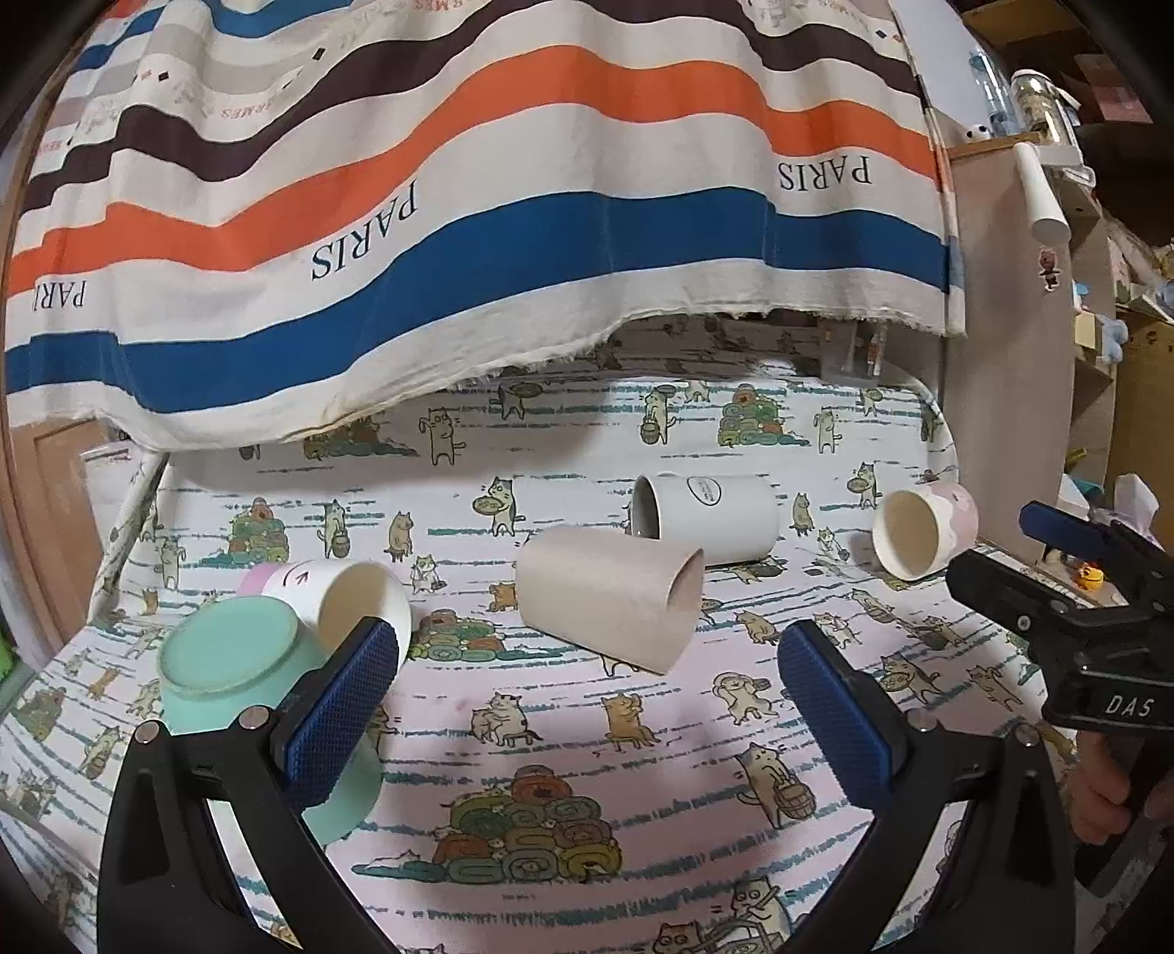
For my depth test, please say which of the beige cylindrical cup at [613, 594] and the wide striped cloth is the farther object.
The wide striped cloth

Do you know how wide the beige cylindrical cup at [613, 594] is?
2.9 inches

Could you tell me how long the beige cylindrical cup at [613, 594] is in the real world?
4.9 inches

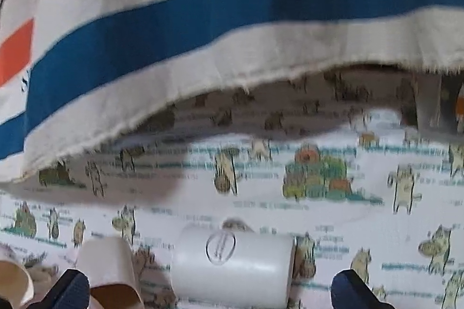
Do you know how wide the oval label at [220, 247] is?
1.1 inches

